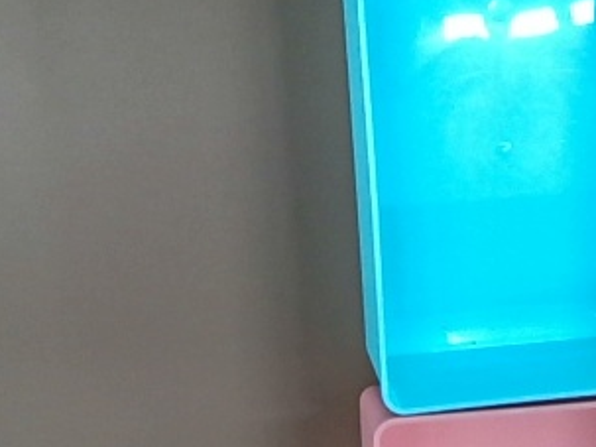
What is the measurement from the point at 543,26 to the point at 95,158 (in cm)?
34.2

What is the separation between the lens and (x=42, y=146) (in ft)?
1.809

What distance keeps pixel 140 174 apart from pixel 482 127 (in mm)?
256

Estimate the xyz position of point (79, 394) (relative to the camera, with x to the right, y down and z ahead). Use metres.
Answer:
(-0.169, 0.132, 0.568)

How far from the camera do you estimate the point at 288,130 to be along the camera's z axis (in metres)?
0.571

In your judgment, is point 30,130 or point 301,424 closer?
point 30,130

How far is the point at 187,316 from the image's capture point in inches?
22.56

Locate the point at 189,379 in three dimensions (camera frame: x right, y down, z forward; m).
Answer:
(-0.084, 0.120, 0.577)

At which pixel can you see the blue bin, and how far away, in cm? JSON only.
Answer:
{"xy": [364, 156], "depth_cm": 50.0}

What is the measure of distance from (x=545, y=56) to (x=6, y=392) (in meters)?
0.477

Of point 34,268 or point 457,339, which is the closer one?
point 34,268

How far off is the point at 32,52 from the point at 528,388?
416 mm

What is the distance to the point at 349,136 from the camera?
576 mm

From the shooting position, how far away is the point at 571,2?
587 millimetres

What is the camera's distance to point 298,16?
56.5cm

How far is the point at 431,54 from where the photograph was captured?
578 millimetres

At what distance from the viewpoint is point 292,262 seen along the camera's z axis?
0.578 metres
